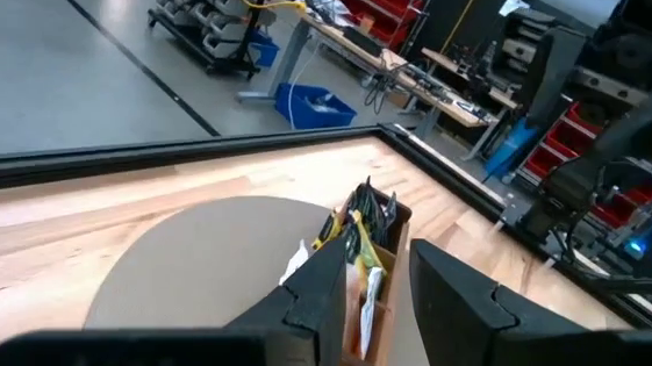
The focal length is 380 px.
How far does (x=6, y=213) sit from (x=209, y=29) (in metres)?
2.935

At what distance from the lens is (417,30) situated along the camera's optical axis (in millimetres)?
4695

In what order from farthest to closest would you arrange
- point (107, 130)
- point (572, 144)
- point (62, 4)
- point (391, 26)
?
point (391, 26) → point (572, 144) → point (62, 4) → point (107, 130)

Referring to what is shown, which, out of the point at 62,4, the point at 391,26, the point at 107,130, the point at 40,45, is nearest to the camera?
the point at 107,130

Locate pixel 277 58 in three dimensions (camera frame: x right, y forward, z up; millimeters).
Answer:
(-450, 3564, 1159)

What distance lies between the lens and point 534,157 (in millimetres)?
3805

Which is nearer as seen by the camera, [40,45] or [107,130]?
[107,130]

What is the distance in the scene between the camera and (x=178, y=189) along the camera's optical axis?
0.392 metres

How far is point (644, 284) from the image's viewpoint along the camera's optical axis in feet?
1.926

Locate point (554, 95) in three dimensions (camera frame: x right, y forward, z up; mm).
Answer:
(154, 245, 59)

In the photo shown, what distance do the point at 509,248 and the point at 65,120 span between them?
77.61 inches

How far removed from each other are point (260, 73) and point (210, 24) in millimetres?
680

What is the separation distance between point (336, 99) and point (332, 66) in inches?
45.44

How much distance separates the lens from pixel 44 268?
264 millimetres

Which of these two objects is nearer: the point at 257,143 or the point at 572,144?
the point at 257,143

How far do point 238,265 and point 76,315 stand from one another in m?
0.126

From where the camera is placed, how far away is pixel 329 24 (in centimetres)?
241.0

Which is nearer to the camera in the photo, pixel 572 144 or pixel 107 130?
pixel 107 130

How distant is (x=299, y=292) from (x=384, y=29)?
15.565ft

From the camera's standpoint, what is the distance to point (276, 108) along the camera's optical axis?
301.1cm

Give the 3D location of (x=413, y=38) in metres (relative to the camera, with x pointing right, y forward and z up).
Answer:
(1.100, 4.714, 1.811)

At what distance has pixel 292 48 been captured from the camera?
113.04 inches

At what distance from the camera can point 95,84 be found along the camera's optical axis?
217.6 cm
